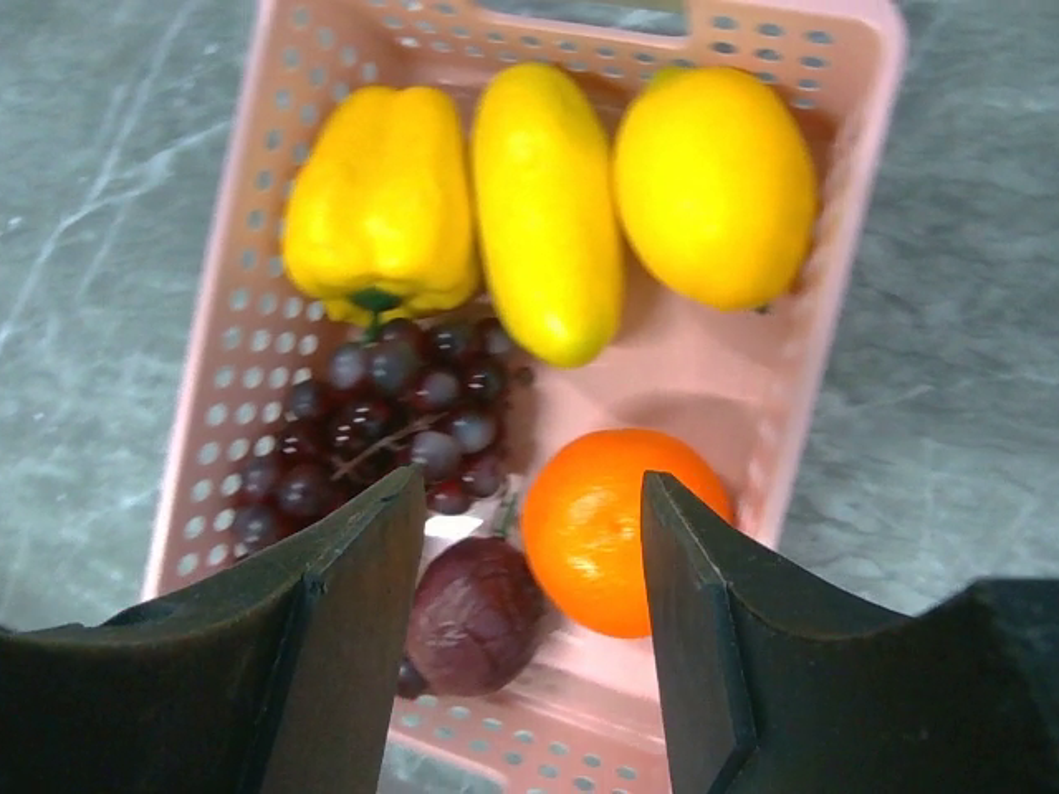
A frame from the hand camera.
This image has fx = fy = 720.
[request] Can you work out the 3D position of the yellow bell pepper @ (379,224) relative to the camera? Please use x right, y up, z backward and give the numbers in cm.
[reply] (-6.4, 6.0, -25.4)
